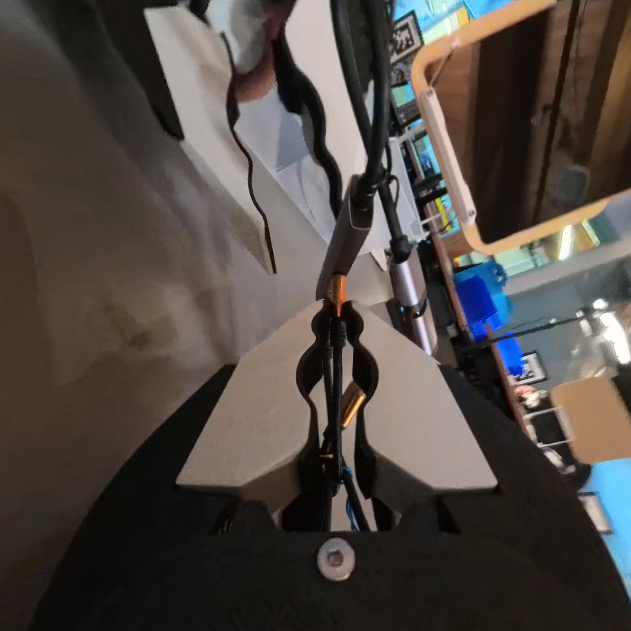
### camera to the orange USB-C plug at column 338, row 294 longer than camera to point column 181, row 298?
no

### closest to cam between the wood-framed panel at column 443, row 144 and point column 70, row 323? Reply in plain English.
Between point column 70, row 323 and the wood-framed panel at column 443, row 144, the nearer to the camera turns out to be point column 70, row 323.

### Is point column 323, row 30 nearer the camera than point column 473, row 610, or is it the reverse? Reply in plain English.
Between point column 473, row 610 and point column 323, row 30, the nearer to the camera turns out to be point column 473, row 610.

